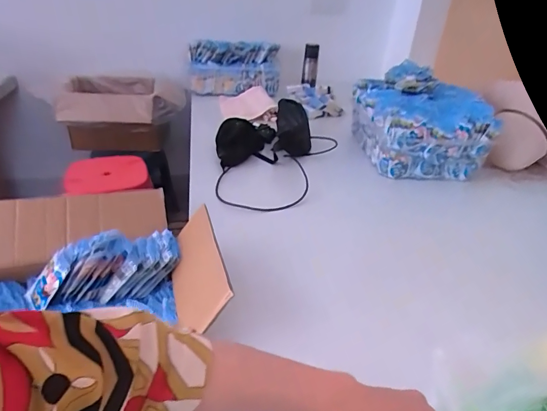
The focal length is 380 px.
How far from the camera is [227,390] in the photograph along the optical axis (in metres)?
0.35

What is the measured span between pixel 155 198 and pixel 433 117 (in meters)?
0.74

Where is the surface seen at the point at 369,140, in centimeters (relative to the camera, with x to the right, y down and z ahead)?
(30.2, -20.5, 120.4)

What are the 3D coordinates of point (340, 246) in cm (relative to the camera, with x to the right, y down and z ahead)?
(16.7, 10.1, 94.4)

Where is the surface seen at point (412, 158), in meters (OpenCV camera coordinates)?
(0.387, -0.131, 1.061)

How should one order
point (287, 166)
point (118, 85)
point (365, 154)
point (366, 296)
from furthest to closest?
point (118, 85), point (365, 154), point (287, 166), point (366, 296)

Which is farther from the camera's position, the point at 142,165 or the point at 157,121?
the point at 157,121

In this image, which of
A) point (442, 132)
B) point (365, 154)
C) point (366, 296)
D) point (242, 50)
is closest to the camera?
point (366, 296)

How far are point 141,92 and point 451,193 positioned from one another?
4.122 ft

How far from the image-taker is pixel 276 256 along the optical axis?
33.62 inches

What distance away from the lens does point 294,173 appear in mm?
1110

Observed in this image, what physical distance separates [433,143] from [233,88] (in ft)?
3.00

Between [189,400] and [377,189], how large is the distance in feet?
2.97

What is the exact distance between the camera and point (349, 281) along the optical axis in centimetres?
90.2

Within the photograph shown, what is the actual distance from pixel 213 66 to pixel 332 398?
1.48 metres

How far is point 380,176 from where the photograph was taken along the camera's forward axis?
1.11 m

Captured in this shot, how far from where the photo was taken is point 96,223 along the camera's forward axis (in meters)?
0.75

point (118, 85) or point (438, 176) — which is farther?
point (118, 85)

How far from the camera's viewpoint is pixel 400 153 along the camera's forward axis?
3.438ft

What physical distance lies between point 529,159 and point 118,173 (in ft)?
4.47

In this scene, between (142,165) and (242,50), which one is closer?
(142,165)

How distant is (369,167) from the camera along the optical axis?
46.46 inches

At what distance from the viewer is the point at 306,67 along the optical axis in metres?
1.72
